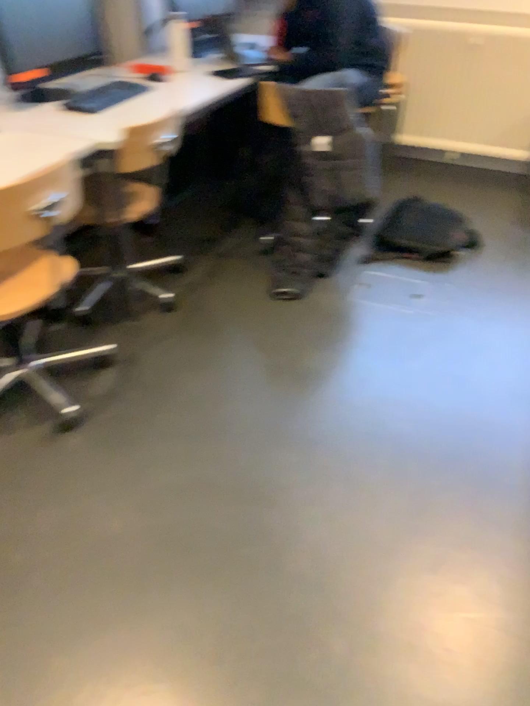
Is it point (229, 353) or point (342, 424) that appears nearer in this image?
point (342, 424)

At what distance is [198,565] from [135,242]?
153 centimetres

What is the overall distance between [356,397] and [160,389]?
2.29 ft

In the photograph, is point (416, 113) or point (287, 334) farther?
point (416, 113)

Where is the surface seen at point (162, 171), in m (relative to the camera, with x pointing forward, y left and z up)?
(2.17, 0.37, 0.64)

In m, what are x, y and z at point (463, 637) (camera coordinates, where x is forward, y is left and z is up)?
(1.39, -0.47, -0.69)

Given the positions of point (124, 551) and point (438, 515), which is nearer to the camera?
point (124, 551)

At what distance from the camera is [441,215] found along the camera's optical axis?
2988 millimetres

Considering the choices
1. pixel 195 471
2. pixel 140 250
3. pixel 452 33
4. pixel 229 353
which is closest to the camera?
pixel 195 471

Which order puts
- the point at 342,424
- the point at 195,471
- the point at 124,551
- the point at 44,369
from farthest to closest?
the point at 44,369
the point at 342,424
the point at 195,471
the point at 124,551

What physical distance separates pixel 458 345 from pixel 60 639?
5.65ft

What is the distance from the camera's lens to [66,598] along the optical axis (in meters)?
1.45

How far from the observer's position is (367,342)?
2355 mm

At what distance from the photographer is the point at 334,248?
269 centimetres

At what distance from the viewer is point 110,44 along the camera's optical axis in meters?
3.09

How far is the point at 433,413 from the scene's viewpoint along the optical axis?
79.4 inches

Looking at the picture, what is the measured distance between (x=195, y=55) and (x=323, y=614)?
3.30m

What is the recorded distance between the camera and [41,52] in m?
2.26

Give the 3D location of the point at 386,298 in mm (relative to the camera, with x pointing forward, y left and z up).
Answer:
(2629, -546, 212)

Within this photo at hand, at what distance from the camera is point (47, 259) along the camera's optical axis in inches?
72.8

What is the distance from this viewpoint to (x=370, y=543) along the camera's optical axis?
1.59 metres

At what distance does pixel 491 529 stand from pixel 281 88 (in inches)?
77.5

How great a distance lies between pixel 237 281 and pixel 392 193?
4.97ft
